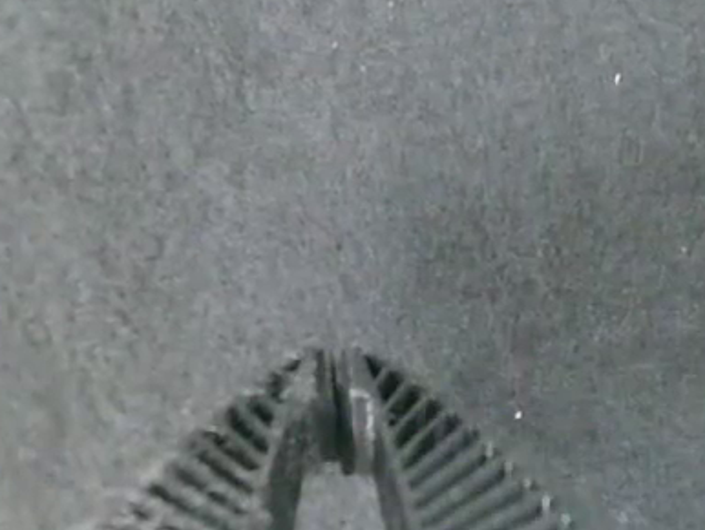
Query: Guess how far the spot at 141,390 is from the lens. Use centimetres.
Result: about 15.4 cm
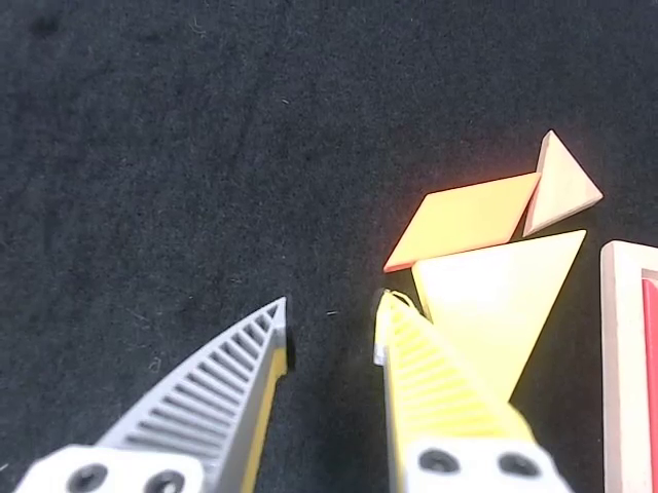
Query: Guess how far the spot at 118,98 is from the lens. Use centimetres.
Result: about 19.9 cm
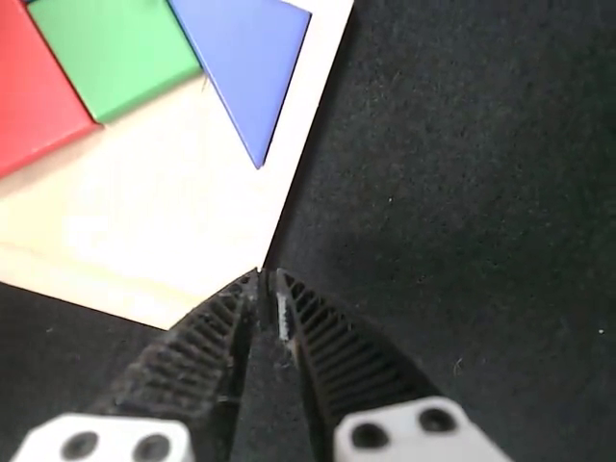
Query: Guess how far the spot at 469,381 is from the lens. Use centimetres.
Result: about 17.2 cm
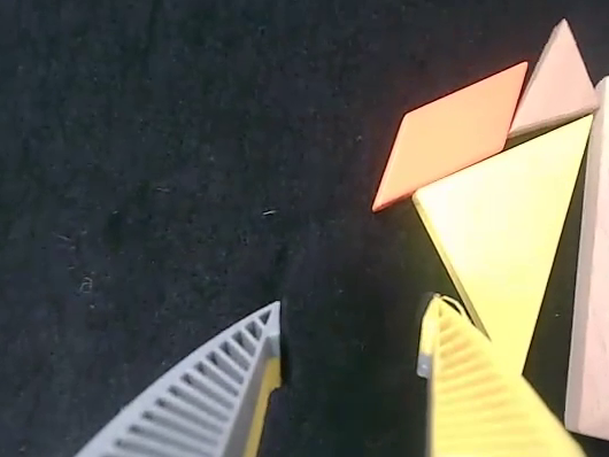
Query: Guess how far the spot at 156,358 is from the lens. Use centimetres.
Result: about 16.5 cm
